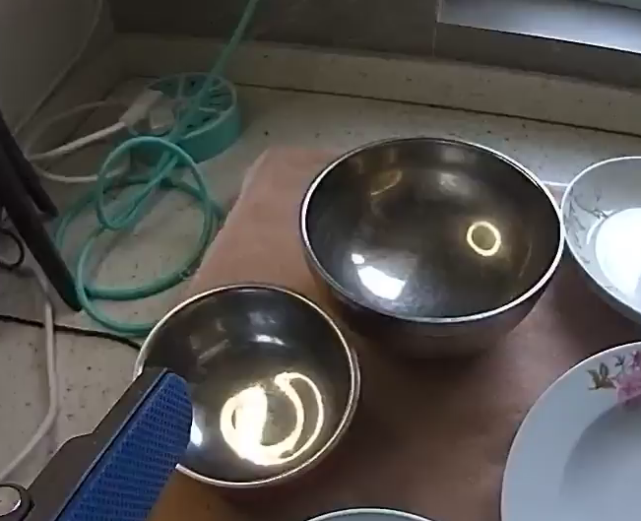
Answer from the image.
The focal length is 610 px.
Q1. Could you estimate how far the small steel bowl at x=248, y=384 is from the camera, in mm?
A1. I'd estimate 319 millimetres.

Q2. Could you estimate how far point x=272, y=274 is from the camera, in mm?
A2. I'd estimate 393 millimetres.

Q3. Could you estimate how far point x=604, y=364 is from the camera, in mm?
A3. I'd estimate 304 millimetres.

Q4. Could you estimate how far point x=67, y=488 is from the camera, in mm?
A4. I'd estimate 81 millimetres.

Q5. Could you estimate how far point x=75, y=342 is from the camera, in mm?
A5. I'd estimate 408 millimetres.

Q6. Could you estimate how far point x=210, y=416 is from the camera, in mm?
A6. I'd estimate 306 millimetres.

